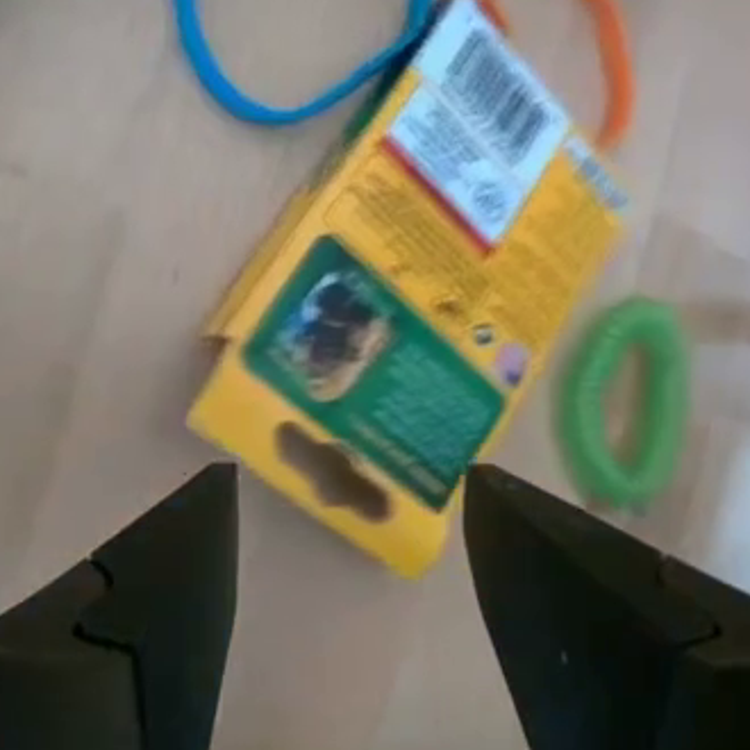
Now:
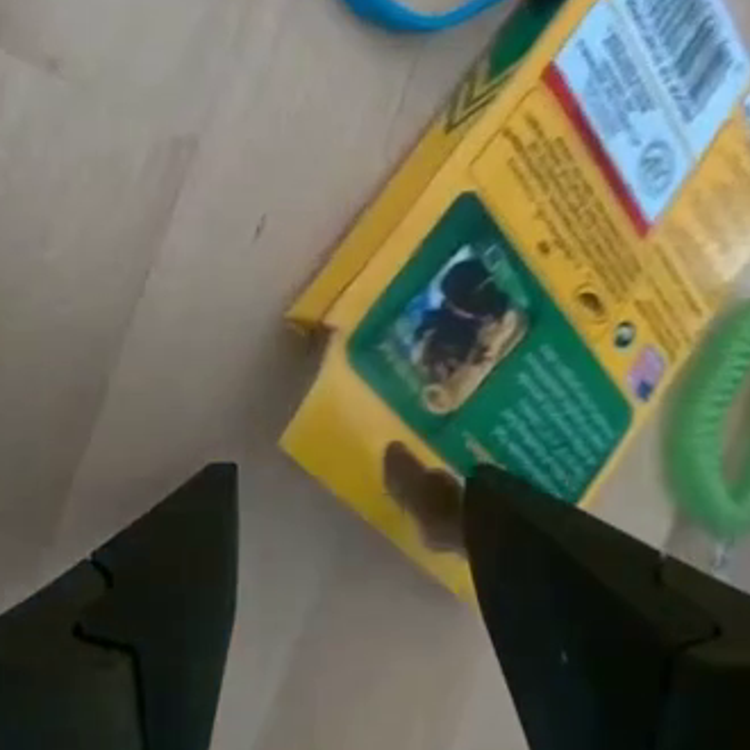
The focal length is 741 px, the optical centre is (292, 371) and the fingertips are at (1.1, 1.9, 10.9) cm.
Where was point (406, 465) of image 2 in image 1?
[298, 439]
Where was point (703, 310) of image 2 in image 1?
[555, 311]
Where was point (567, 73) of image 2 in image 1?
[399, 141]
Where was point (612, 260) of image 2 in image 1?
[461, 276]
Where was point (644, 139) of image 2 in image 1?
[475, 183]
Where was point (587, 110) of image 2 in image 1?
[420, 165]
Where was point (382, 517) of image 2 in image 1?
[280, 478]
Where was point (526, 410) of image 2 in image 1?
[401, 397]
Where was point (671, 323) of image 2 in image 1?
[525, 323]
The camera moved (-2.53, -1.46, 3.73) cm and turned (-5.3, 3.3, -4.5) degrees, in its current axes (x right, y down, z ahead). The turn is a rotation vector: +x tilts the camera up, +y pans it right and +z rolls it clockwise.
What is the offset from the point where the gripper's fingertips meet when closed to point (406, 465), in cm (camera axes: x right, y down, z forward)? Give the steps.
In image 1: (298, 439)
Lens distortion: small
With the camera's turn undone = (298, 439) rotated by (5.3, -3.3, 4.5) degrees = (253, 369)
Shift in x = 253 - 406 = -153 px
Pixels from centre = 253 - 292 = -39 px
Depth = (focal length * move right - pixels from centre * move ahead) / shift = (741 * (-2.53) - (-39) * 3.73) / (-153) = (-1874.73 - (-145.47)) / (-153) = -1729.26 / (-153) = 11.3 cm
Right of the camera = (x - centre x) * depth / focal length = (406 - 292) * 11.3 / 741 = 1.7 cm
Down from the camera = (y - centre y) * depth / focal length = (465 - 371) * 11.3 / 741 = 1.4 cm
From the fingertips = (right, down, depth) - fingertips = (1.7, 1.4, 11.3) - (1.1, 1.9, 10.9) = (0.6, -0.5, 0.4) cm
Between the fingers? yes
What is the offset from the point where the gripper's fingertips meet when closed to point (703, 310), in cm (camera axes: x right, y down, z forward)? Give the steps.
In image 1: (555, 311)
Lens distortion: small
With the camera's turn undone = (555, 311) rotated by (5.3, -3.3, 4.5) degrees = (517, 262)
Shift in x = 517 - 703 = -186 px
Pixels from centre = 517 - 292 = 225 px
Depth = (focal length * move right - pixels from centre * move ahead) / shift = (741 * (-2.53) - 225 * 3.73) / (-186) = (-1874.73 - 839.25) / (-186) = -2713.98 / (-186) = 14.6 cm
Right of the camera = (x - centre x) * depth / focal length = (703 - 292) * 14.6 / 741 = 8.1 cm
Down from the camera = (y - centre y) * depth / focal length = (310 - 371) * 14.6 / 741 = -1.2 cm
From the fingertips = (right, down, depth) - fingertips = (8.1, -1.2, 14.6) - (1.1, 1.9, 10.9) = (7.0, -3.1, 3.7) cm
Between the fingers? no
